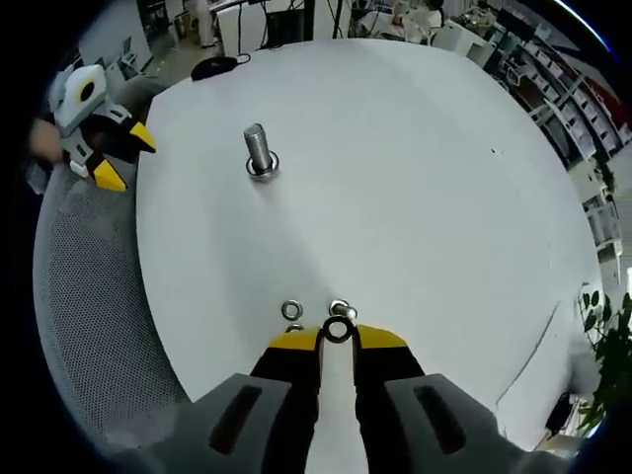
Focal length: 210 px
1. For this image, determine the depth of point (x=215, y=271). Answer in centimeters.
18.7 cm
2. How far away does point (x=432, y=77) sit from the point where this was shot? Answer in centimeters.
35.4 cm
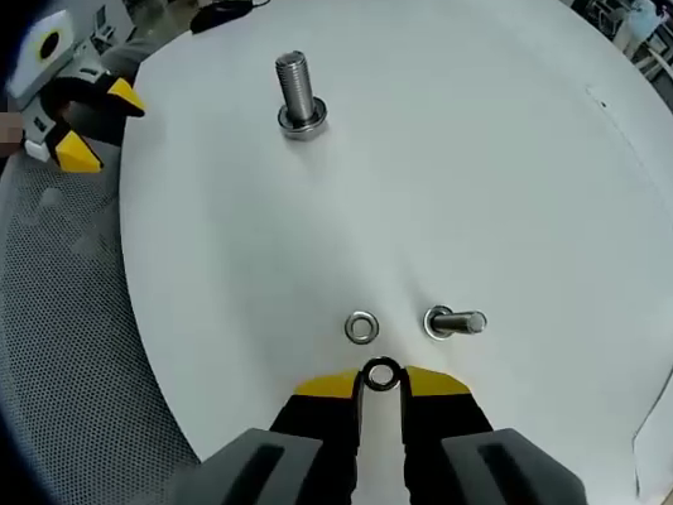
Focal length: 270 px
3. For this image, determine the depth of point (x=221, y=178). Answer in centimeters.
19.1 cm
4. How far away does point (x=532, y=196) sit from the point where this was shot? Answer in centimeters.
16.2 cm
